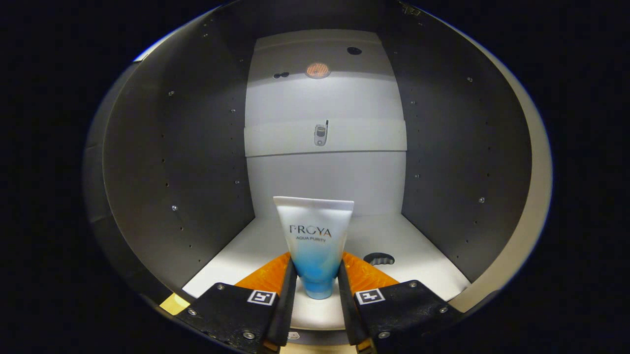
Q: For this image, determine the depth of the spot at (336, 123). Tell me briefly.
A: Looks like 29.0 cm.
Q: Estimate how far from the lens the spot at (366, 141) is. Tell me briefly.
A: The camera is 29.3 cm from the spot at (366, 141).
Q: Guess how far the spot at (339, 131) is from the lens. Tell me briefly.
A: Somewhere near 29.2 cm.
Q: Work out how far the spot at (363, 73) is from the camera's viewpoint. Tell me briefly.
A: It's 26.6 cm away.
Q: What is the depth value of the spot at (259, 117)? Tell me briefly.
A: 29.4 cm.
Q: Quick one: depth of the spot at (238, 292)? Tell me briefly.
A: About 6.0 cm.
